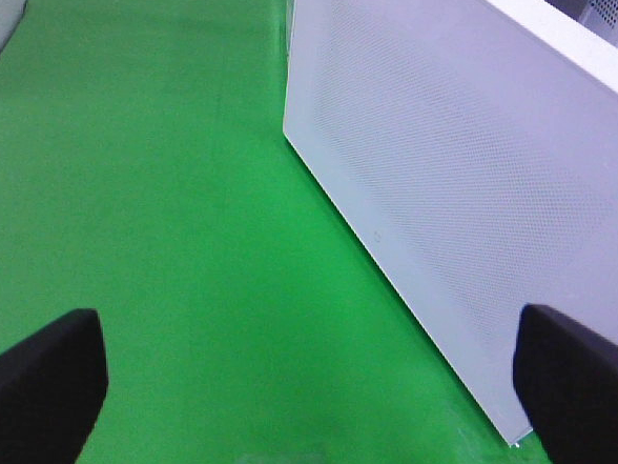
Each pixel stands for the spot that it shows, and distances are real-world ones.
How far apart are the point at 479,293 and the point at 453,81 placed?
0.124 metres

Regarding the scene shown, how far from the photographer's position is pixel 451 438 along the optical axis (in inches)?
13.98

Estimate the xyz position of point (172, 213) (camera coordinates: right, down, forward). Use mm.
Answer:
(-122, -17, 466)

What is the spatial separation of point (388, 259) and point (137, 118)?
316 mm

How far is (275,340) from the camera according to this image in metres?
0.392

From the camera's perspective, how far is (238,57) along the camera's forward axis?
0.634 m

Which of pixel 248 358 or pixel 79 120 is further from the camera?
pixel 79 120

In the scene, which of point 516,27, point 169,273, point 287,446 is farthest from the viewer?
point 169,273

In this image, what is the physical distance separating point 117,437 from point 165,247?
0.504ft

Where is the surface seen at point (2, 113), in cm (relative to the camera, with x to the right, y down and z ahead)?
(-31.6, -12.3, 53.7)

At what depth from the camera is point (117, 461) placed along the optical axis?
33.3cm

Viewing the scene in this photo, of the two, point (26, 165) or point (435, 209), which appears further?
point (26, 165)

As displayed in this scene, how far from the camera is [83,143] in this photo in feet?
1.693

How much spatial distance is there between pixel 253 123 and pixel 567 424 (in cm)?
48.8

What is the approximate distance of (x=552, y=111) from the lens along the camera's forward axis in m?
0.217

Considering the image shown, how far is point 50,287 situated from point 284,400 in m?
0.202

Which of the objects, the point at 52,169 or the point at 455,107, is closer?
the point at 455,107

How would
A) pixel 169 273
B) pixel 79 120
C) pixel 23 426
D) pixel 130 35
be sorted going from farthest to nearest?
pixel 130 35 → pixel 79 120 → pixel 169 273 → pixel 23 426

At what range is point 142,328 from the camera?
1.285 feet

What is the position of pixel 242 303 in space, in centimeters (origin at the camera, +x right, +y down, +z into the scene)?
(-5.2, 5.6, 41.1)

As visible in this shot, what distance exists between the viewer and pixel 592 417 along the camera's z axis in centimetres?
9.4

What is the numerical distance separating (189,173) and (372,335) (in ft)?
0.769

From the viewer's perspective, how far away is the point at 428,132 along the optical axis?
29.9 cm
